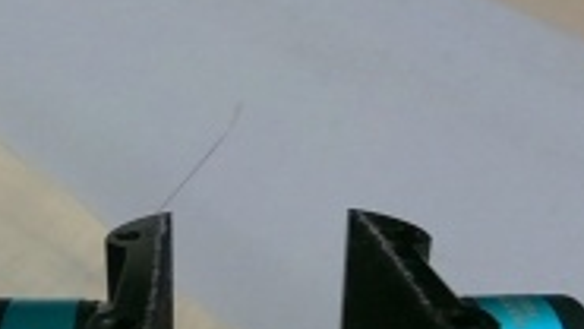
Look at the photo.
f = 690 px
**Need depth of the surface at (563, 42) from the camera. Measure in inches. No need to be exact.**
~12 inches

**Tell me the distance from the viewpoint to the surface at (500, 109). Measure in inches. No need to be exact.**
~11 inches

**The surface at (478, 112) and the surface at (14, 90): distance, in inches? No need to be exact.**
~7 inches

